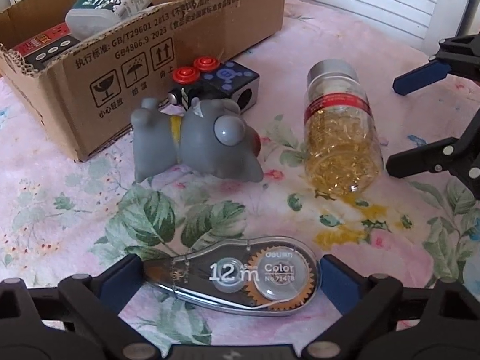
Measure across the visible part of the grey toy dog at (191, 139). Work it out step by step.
True size: about 7.1 cm
Edge pixels: (132, 140), (260, 139)
Size in the image = sqrt((260 - 132)^2 + (140 - 139)^2) = 128 px
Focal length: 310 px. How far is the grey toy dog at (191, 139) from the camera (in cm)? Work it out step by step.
Distance from the camera = focal length * true size / size in the image = 310 * 7.1 / 128 = 17.2 cm
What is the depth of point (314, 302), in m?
0.14
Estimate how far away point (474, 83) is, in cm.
28.1
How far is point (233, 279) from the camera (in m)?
0.14
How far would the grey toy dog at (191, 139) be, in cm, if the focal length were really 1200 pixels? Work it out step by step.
Distance from the camera = focal length * true size / size in the image = 1200 * 7.1 / 128 = 66.6 cm
